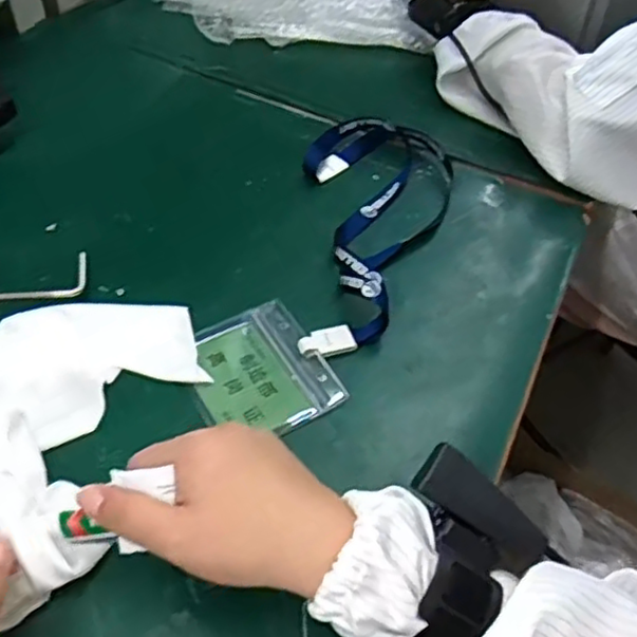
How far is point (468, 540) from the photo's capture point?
35.1 cm

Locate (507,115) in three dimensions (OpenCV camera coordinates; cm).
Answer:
(16.9, -18.2, 63.0)

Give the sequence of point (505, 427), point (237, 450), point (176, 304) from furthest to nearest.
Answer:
point (176, 304)
point (505, 427)
point (237, 450)

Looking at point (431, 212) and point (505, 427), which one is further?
point (431, 212)

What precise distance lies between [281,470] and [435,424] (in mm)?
136

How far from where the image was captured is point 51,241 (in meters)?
0.547

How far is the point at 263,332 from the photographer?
49.4 cm

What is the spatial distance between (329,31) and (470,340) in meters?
0.405

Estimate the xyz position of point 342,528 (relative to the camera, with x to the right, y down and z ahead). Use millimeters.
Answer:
(11, 95, 327)

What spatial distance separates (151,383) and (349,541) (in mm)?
196

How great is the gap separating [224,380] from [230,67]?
14.88 inches

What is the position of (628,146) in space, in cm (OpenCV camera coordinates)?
(25.7, -14.3, 57.9)

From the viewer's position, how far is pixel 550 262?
0.551m

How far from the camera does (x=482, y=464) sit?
1.413ft

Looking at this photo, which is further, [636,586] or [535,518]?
[535,518]

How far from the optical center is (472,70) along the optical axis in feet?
2.161

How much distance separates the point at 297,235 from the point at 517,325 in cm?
17.8

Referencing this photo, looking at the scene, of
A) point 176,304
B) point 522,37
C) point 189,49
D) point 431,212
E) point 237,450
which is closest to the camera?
point 237,450

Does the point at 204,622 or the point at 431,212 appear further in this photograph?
the point at 431,212

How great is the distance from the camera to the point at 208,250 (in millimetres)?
548

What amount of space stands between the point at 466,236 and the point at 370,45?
0.916 ft

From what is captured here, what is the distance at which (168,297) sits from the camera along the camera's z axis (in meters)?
0.519

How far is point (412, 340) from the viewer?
0.496 metres
